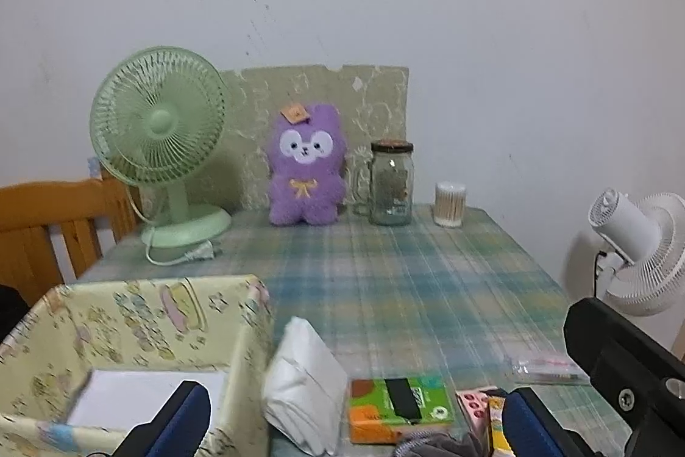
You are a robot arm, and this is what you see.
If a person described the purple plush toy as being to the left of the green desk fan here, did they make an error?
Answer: yes
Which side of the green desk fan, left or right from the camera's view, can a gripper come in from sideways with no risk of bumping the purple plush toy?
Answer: left
